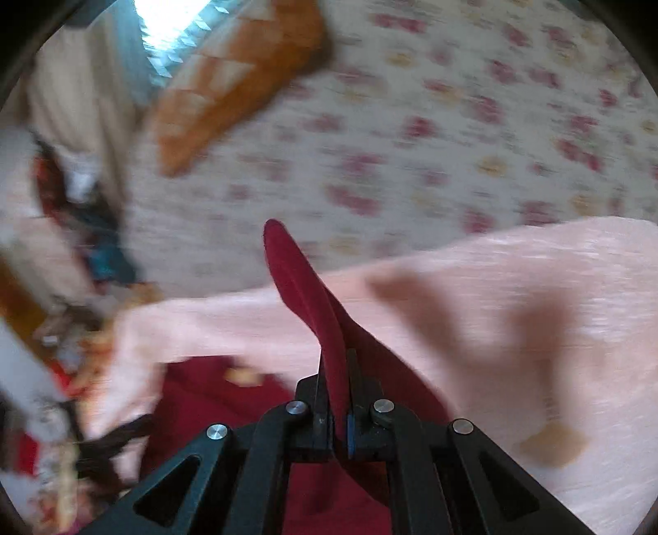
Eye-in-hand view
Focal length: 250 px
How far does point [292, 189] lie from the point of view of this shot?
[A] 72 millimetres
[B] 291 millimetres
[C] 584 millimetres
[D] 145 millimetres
[B]
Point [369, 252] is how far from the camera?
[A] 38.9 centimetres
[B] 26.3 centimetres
[B]
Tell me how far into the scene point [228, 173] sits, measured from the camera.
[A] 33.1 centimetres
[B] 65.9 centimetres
[A]
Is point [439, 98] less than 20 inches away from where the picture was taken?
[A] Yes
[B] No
[A]
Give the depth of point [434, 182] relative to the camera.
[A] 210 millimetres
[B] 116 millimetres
[A]
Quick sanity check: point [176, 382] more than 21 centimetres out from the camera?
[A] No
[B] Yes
[B]
